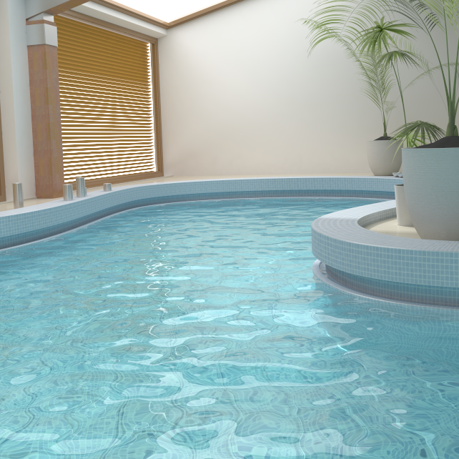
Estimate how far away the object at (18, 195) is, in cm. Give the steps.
Endpoints: (16, 182), (18, 208)
Real size: about 30.4 cm
Size in the image = sqrt((18 - 16)^2 + (208 - 182)^2) = 26 px
Focal length: about 630 px
Depth = focal length * real size / size in the image = 630 * 30.4 / 26 = 736.6 cm
